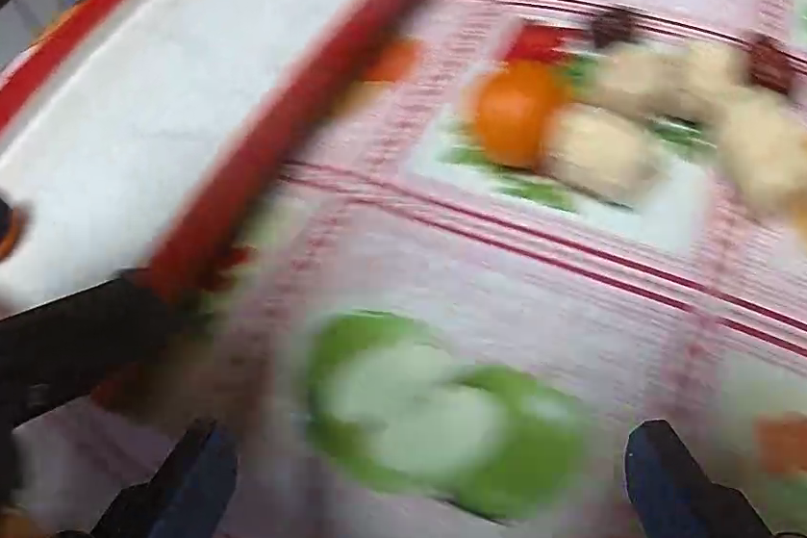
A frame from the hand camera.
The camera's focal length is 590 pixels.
Does the orange located at column 516, row 101 have a width larger than 4 cm? Write 1 for yes and 0 for no. 0
If you measured from the camera, would the pale cylindrical chunk located at column 597, row 148 or the dark fruit located at column 613, row 27 be closer? Answer in a sentence. The pale cylindrical chunk is closest.
Quick one: depth of the orange located at column 516, row 101, in cm? Tell me briefly. Approximately 17.3 cm.
